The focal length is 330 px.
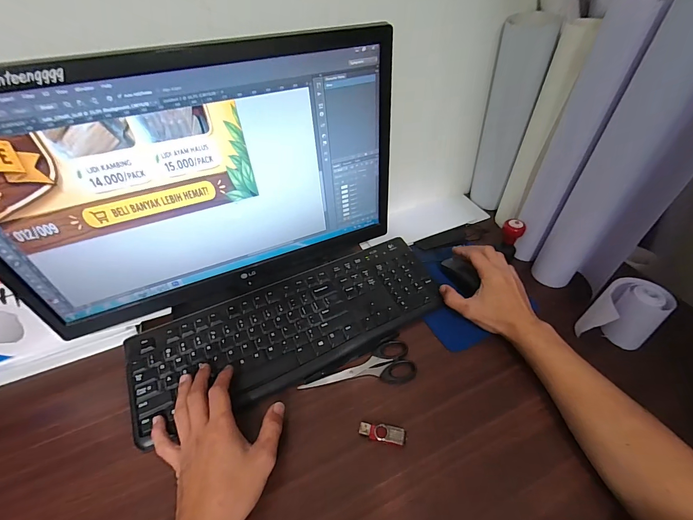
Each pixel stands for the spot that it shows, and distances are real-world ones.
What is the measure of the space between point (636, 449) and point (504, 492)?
135 millimetres

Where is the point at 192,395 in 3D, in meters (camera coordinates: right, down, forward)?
(-0.173, 0.153, 0.375)

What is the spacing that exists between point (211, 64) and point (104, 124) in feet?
0.356

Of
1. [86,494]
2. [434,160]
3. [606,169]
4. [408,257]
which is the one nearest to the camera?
[86,494]

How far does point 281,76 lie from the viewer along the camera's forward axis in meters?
0.337

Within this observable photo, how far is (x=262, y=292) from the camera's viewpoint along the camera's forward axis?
0.506 m

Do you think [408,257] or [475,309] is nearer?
[475,309]

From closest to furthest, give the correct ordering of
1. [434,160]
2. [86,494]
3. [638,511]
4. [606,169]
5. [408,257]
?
[638,511] → [86,494] → [606,169] → [408,257] → [434,160]

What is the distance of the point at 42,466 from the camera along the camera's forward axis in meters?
0.382

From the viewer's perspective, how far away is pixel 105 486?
36.3 centimetres

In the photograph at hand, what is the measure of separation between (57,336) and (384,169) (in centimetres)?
45.5

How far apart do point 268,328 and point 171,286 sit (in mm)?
133

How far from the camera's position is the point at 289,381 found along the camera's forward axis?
0.428 m

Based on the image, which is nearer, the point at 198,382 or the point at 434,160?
the point at 198,382

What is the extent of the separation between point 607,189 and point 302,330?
457 mm

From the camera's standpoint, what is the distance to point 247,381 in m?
0.421

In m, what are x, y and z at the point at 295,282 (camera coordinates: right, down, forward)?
(-0.078, 0.036, 0.519)

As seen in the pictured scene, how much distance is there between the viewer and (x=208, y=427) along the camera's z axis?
13.64 inches

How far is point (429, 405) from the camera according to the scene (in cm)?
40.6

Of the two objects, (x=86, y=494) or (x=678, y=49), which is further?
(x=86, y=494)

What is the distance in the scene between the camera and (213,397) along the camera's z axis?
0.366 meters

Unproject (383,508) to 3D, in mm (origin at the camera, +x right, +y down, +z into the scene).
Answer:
(39, 255, 332)

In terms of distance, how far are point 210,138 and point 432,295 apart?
362 mm
